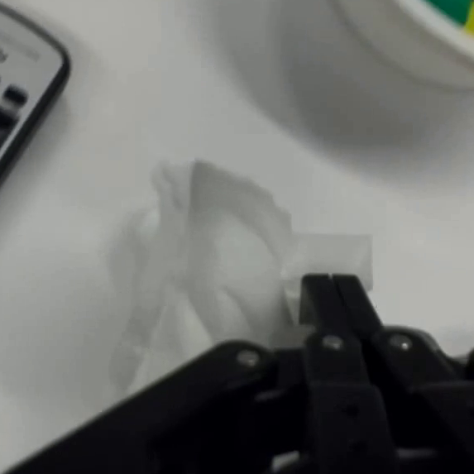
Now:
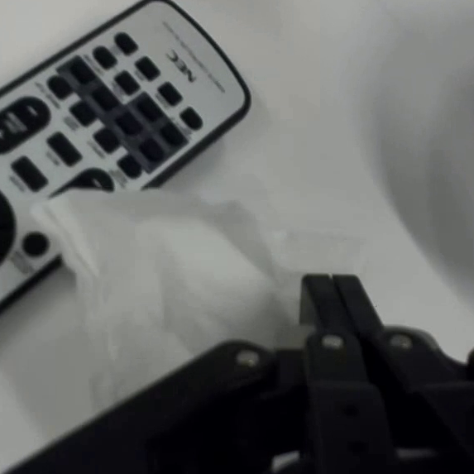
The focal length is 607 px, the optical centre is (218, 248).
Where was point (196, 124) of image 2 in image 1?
[22, 99]
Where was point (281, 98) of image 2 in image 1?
[112, 40]
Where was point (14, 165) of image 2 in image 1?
out of view
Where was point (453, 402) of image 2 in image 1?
on the gripper
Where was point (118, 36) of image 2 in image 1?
out of view
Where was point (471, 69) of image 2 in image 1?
out of view
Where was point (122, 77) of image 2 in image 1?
out of view
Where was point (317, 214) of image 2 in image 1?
[182, 139]
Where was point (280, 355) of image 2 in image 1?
on the gripper
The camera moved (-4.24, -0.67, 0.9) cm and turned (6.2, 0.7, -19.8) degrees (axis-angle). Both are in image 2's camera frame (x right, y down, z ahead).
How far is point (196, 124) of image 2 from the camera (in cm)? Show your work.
In image 1: (22, 99)
Lens distortion: small
Without the rotation = (22, 99) rotated by (-6.2, -0.7, 19.8) degrees = (69, 108)
Disparity in x = 69 - 196 = -127 px
Pixels from centre = 69 - 218 = -149 px
Depth = (focal length * move right - pixels from centre * move ahead) / disparity = (607 * (-4.24) - (-149) * 0.9) / (-127) = (-2573.68 - (-134.1)) / (-127) = -2439.58 / (-127) = 19.2 cm
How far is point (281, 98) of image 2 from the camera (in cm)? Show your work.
In image 1: (112, 40)
Lens distortion: small
Without the rotation = (112, 40) rotated by (-6.2, -0.7, 19.8) degrees = (171, 86)
Disparity in x = 171 - 281 = -110 px
Pixels from centre = 171 - 218 = -47 px
Depth = (focal length * move right - pixels from centre * move ahead) / disparity = (607 * (-4.24) - (-47) * 0.9) / (-110) = (-2573.68 - (-42.3)) / (-110) = -2531.38 / (-110) = 23.0 cm
